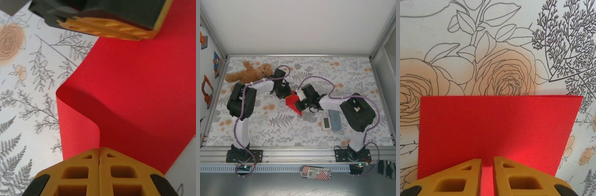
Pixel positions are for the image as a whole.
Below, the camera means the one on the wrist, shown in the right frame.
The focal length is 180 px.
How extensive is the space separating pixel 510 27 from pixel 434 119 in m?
0.049

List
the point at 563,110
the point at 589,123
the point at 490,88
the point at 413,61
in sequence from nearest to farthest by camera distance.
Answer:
the point at 413,61
the point at 490,88
the point at 563,110
the point at 589,123

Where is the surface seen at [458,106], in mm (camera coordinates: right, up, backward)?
(-16, -4, -73)

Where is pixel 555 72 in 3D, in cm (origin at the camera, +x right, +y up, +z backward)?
(3.1, 1.4, -10.0)

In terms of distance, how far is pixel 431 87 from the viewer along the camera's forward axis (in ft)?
0.215

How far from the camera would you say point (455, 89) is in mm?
71

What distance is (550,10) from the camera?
3.28 inches

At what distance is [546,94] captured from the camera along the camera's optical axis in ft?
0.335

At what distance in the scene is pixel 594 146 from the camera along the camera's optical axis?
16.0 cm

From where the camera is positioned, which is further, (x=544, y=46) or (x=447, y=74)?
(x=544, y=46)

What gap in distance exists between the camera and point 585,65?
11.2 centimetres

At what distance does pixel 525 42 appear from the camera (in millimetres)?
82

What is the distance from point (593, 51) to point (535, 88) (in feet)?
0.154

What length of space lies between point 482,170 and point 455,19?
0.075 m

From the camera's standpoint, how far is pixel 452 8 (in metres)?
0.060

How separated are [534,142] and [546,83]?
0.117ft

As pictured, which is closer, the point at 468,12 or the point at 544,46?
the point at 468,12
